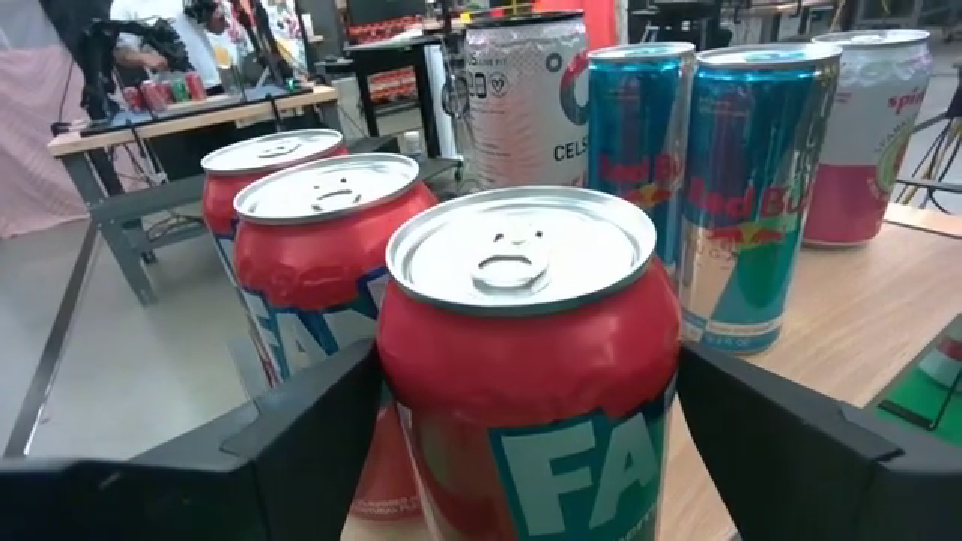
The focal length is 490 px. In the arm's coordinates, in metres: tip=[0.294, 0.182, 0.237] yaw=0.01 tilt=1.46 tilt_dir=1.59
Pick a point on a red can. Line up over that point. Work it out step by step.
Red can: at (525, 376)
Spot straight below the gripper: (530, 359)
Error right in the image ≈ -0.002 m
Error up in the image ≈ -0.027 m
Image right, in the arm's axes = (cos(yaw), sin(yaw)) = (cos(0.01), sin(0.01)) = (1.000, 0.010)
Image up, in the arm's axes = (-sin(yaw), cos(yaw)) = (-0.010, 1.000)
Move = error right · image right + error up · image up = -0.002 · (1.000, 0.010) + (-0.027) · (-0.010, 1.000) = (-0.002, -0.027) m
Goal = tip + move = (0.294, 0.182) + (-0.002, -0.027) = (0.292, 0.155) m
Length of the move = √((-0.002)² + (-0.027)²) = 0.027 m
Lined up already (within 0.02 m)? 0.027 ≥ 0.02, so no
